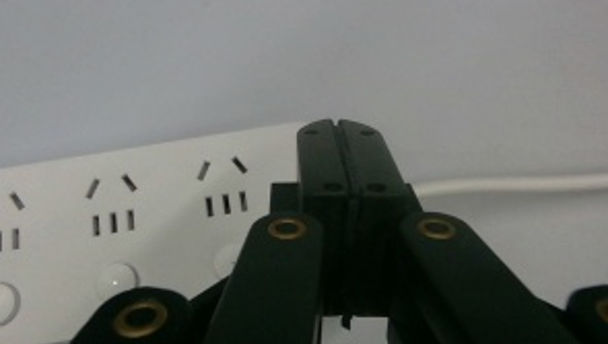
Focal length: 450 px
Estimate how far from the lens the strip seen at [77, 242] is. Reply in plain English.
The camera is separated from the strip seen at [77, 242] by 16.4 cm.
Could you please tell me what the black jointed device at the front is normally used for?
It is normally used for grasping and holding objects.
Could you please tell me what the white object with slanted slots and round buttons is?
A power strip
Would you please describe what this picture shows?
A black gripper with closed jaws is in front of a white power strip with a white cable, on a plain pale surface.
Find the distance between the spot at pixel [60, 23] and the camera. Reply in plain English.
The spot at pixel [60, 23] has a depth from the camera of 22.6 cm.
